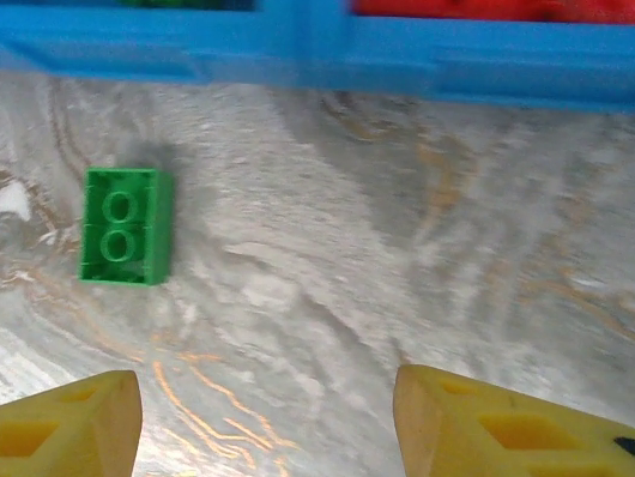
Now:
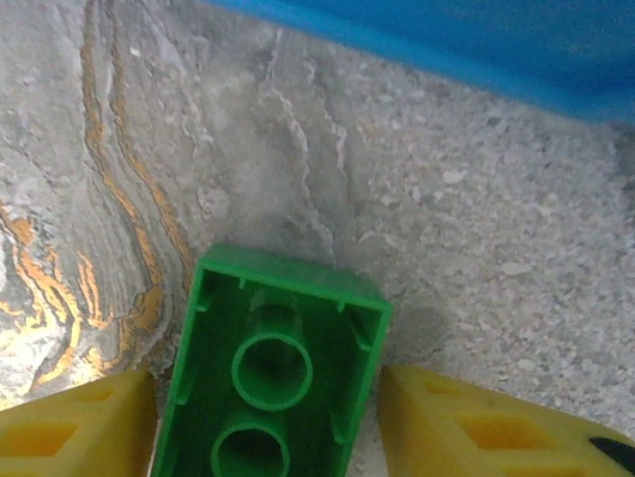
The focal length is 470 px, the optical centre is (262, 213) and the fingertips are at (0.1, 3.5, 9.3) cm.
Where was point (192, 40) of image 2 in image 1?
[92, 96]
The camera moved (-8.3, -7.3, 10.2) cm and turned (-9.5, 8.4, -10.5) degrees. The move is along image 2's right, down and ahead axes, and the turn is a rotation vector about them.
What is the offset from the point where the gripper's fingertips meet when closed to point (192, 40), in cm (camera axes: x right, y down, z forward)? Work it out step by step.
Match in image 1: (92, 96)
Lens distortion: small
Without the rotation = (92, 96) rotated by (9.5, -8.4, 10.5) degrees = (31, -43)
Disparity in x = 31 - 192 = -161 px
Pixels from centre = 31 - 262 = -231 px
Depth = (focal length * move right - pixels from centre * move ahead) / disparity = (470 * (-8.3) - (-231) * 10.2) / (-161) = (-3901 - (-2356.2)) / (-161) = -1544.8 / (-161) = 9.6 cm
Right of the camera = (x - centre x) * depth / focal length = (192 - 262) * 9.6 / 470 = -1.4 cm
Down from the camera = (y - centre y) * depth / focal length = (40 - 213) * 9.6 / 470 = -3.5 cm
From the fingertips = (right, down, depth) - fingertips = (-1.4, -3.5, 9.6) - (0.1, 3.5, 9.3) = (-1.5, -7.0, 0.3) cm
Between the fingers? no
